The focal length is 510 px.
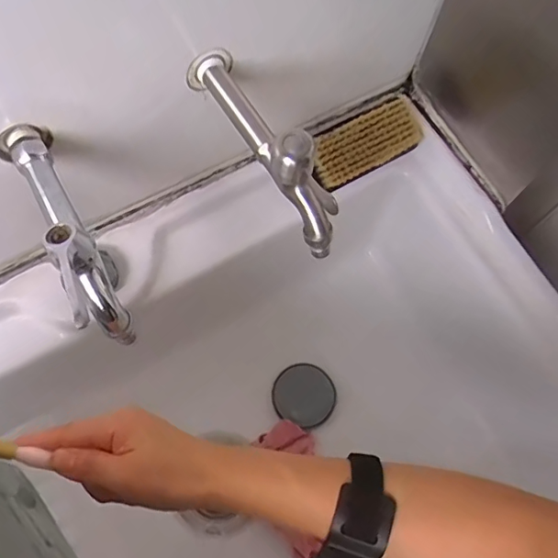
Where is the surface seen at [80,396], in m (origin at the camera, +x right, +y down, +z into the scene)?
(-0.226, 0.133, 0.580)

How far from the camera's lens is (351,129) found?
535 mm

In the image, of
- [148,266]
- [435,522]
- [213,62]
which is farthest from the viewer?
[148,266]

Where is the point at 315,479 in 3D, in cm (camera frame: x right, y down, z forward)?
(2.3, 12.9, 33.0)

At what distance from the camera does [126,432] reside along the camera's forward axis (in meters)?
0.333

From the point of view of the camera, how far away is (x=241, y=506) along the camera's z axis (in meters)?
0.328

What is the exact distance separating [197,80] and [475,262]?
0.358 metres

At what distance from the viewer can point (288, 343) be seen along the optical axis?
2.240ft

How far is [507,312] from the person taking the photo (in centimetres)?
55.4

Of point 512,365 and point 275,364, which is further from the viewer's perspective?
point 275,364

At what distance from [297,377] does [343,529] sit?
0.363 metres

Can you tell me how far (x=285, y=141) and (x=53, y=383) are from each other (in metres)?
0.406

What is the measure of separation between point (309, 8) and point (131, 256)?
31.4 centimetres

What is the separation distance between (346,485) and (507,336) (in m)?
0.332

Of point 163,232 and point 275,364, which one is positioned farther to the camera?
point 275,364

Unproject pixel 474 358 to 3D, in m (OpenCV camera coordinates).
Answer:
(0.239, 0.097, 0.626)

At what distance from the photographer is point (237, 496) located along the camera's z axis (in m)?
0.326

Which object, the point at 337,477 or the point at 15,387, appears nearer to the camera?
the point at 337,477

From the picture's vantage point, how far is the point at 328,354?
2.273 ft

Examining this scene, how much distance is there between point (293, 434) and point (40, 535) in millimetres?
324

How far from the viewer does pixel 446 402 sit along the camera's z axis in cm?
66.3

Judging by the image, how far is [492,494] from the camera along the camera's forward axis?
31.8 centimetres

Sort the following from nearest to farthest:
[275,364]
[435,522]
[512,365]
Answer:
[435,522]
[512,365]
[275,364]
